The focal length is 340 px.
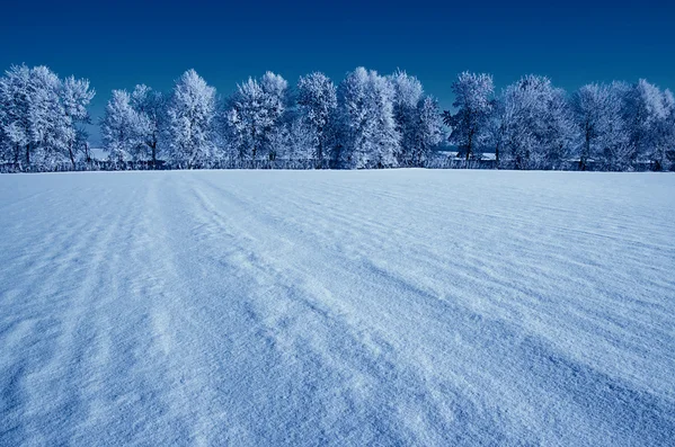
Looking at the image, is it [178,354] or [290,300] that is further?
[290,300]

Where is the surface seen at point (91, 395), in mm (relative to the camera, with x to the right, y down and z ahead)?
(-1270, 891, 1744)

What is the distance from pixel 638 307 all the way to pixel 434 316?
1648 mm

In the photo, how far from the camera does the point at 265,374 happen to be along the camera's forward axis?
1.90 metres

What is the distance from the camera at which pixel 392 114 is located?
38.9m

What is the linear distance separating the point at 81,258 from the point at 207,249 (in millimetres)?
1495

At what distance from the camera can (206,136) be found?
39.3 metres

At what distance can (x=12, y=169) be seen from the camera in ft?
107

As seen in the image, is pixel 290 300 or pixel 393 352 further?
pixel 290 300

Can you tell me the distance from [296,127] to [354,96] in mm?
7977

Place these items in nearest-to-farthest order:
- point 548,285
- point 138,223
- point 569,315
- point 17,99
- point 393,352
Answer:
point 393,352, point 569,315, point 548,285, point 138,223, point 17,99

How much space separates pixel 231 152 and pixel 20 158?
21054 millimetres

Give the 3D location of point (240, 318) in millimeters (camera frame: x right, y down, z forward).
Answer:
(-750, 731, 2606)

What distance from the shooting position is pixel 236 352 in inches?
83.1

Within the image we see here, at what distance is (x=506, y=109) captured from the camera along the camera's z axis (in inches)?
1407

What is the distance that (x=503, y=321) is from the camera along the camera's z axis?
2456 millimetres

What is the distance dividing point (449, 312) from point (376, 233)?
2.87m

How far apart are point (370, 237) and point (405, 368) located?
3.35 meters

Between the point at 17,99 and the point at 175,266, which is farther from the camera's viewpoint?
the point at 17,99

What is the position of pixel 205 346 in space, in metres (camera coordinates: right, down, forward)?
(-0.86, 0.80, 2.20)

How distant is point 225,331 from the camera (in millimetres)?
2389

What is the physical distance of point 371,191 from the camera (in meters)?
12.5

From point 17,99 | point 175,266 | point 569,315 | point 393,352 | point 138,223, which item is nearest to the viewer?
point 393,352
